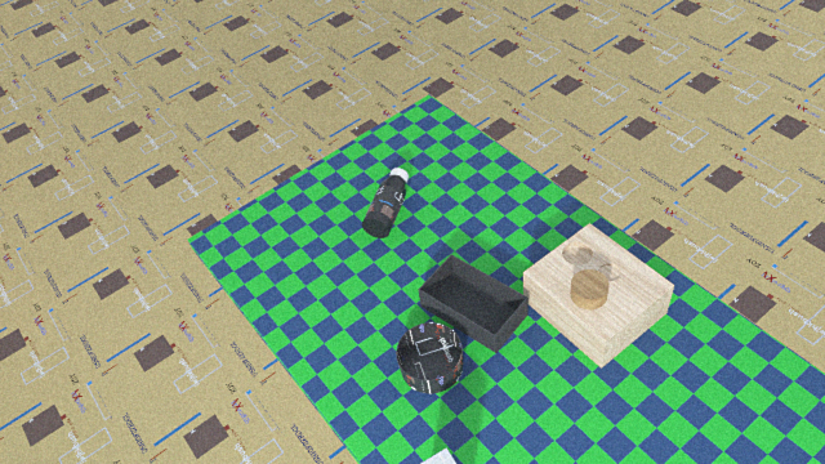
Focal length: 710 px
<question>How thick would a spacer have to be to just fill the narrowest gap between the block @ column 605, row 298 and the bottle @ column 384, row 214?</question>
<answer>229 millimeters</answer>
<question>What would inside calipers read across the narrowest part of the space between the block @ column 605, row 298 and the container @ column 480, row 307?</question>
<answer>13 millimeters</answer>
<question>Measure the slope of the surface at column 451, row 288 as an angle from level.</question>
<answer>1°</answer>
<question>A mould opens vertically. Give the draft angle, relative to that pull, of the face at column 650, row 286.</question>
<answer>90°</answer>
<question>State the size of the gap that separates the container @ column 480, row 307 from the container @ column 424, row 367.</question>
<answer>21 millimeters</answer>
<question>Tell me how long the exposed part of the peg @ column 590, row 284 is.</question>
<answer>23 millimeters</answer>
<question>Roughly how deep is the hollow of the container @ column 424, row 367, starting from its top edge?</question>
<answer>35 millimeters</answer>
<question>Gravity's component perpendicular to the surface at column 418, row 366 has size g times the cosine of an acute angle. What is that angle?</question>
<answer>0°</answer>
